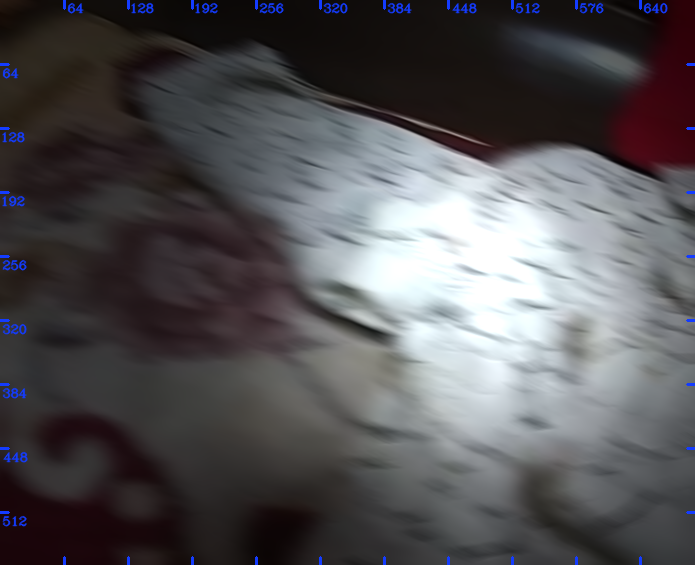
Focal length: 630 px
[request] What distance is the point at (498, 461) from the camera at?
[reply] 260 mm
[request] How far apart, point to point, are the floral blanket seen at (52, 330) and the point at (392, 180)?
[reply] 230 mm
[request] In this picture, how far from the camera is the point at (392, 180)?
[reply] 405 mm
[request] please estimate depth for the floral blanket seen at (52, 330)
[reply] 345 mm
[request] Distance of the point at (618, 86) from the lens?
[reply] 536 mm
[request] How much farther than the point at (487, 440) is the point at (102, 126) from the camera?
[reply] 271 mm
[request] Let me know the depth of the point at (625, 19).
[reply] 539 mm
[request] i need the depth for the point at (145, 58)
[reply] 598 mm
